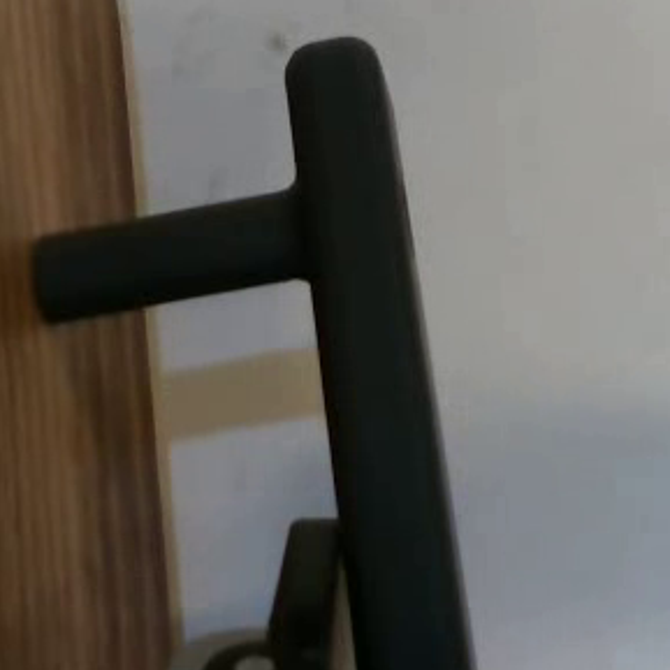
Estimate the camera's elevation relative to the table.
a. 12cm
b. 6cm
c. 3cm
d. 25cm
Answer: d. 25cm
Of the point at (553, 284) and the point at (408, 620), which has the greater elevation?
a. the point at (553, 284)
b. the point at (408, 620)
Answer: b. the point at (408, 620)
